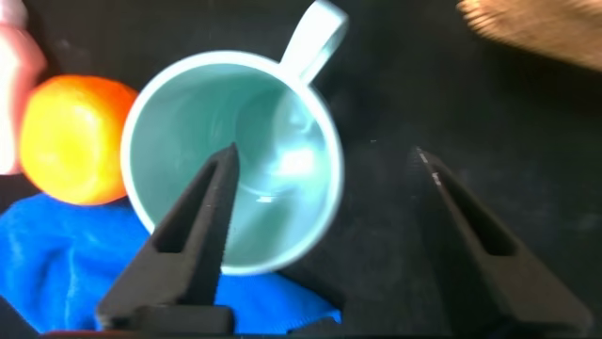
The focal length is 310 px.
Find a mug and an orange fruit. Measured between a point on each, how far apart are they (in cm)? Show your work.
Mug: pixel (229, 97), depth ≈ 14.0 cm
Orange fruit: pixel (78, 104), depth ≈ 15.3 cm
Offset across the image ≈ 8.0 cm
Depth offset = 15.3 − 14.0 = 1.3 cm
Total distance = √(offset across the image² + depth offset²) = √(8.0² + 1.3²) = 8.1 cm
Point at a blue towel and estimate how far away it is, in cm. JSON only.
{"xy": [70, 245], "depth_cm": 20.2}
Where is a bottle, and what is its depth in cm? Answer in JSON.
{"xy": [22, 56], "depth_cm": 17.9}
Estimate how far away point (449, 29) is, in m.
0.164
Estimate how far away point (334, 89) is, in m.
0.180
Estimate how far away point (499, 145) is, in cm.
17.9
